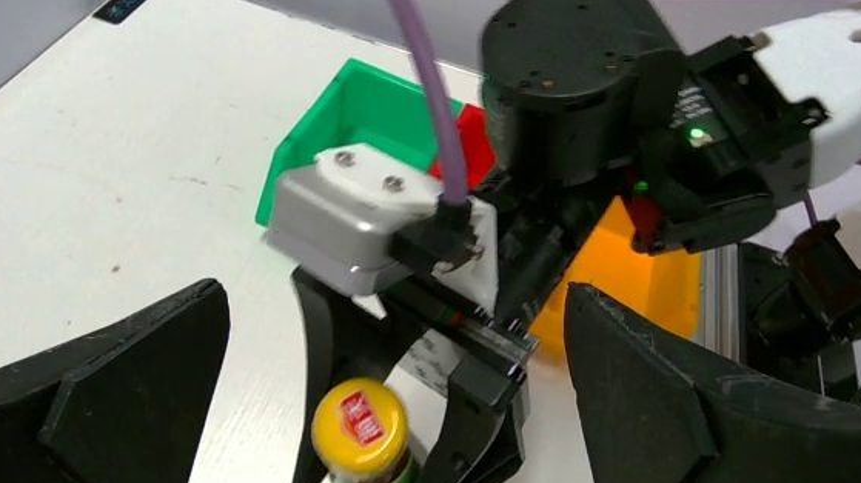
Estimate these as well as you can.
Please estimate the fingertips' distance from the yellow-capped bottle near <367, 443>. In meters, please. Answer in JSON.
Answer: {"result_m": 0.092}
